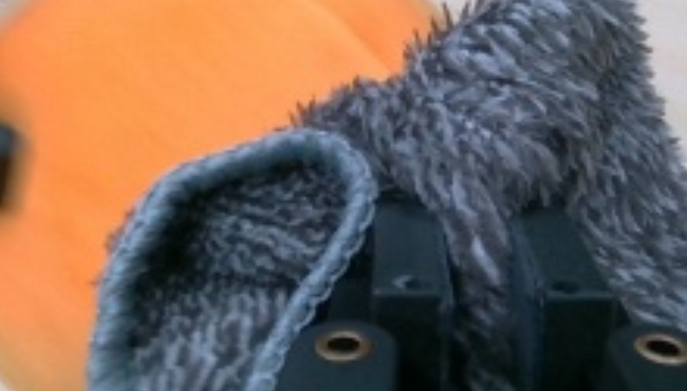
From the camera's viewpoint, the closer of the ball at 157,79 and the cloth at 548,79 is the cloth.
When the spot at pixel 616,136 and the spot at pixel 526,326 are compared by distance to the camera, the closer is the spot at pixel 526,326.
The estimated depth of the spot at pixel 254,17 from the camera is 5.0in.
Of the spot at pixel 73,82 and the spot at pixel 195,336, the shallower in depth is the spot at pixel 195,336.
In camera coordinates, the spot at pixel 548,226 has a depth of 3.4in.
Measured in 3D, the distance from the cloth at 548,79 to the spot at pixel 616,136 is 0.7in.
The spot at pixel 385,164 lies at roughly 3.7in from the camera.
